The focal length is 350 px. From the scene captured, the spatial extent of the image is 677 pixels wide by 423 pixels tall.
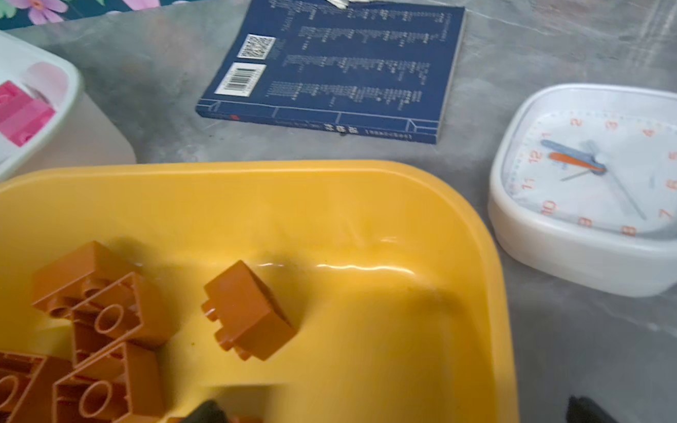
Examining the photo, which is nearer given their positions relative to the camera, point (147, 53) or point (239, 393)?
point (239, 393)

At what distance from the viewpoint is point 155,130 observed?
296 mm

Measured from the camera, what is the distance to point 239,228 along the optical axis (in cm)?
18.3

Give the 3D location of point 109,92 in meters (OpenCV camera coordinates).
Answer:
(-0.201, -0.099, 0.343)

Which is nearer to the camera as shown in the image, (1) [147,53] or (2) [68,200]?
(2) [68,200]

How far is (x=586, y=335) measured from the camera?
138mm

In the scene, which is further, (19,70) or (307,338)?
(19,70)

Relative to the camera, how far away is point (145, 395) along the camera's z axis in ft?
0.531

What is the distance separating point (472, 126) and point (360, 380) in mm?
163

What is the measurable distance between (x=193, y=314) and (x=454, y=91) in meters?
0.215

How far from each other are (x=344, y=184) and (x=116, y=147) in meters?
0.180

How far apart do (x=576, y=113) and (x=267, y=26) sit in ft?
0.858

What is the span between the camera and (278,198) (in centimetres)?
16.1

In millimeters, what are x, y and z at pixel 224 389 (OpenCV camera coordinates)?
(-53, 79, 171)

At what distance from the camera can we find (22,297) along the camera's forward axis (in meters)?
0.196

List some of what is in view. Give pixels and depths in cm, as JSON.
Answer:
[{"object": "white square clock", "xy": [612, 177], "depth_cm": 13.6}, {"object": "dark blue printed card", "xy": [339, 65], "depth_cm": 27.5}, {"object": "yellow bin", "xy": [359, 220], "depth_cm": 15.9}, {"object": "brown legos", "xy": [247, 312], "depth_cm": 15.4}]

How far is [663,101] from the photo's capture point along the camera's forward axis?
146 mm

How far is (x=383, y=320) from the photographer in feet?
0.545
